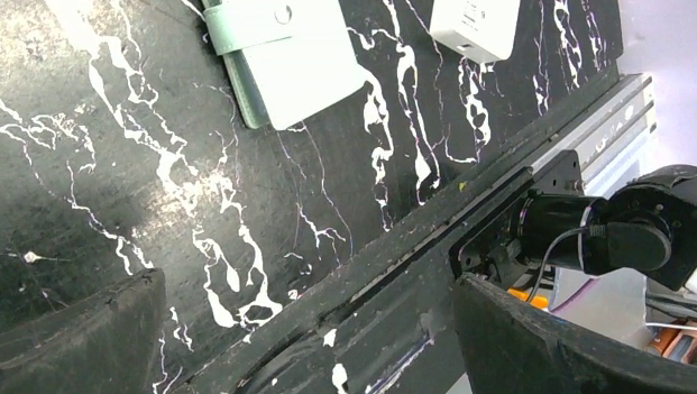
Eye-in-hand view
[INFO] 3D distance between point x=305, y=384 and point x=458, y=163: 20.2 centimetres
[INFO] dist point x=272, y=15 to point x=587, y=282: 42.7 centimetres
[INFO] camera range to point x=458, y=163: 38.6 centimetres
[INFO] range offset point x=409, y=356 behind point x=277, y=57: 11.4 centimetres
[INFO] point x=277, y=57 → point x=561, y=172 length: 33.6 centimetres
[INFO] depth separation point x=305, y=384 to point x=561, y=172: 17.6 centimetres
[INFO] camera depth of point x=272, y=15: 24.3 centimetres
[INFO] point x=587, y=282 camera distance: 50.9 centimetres
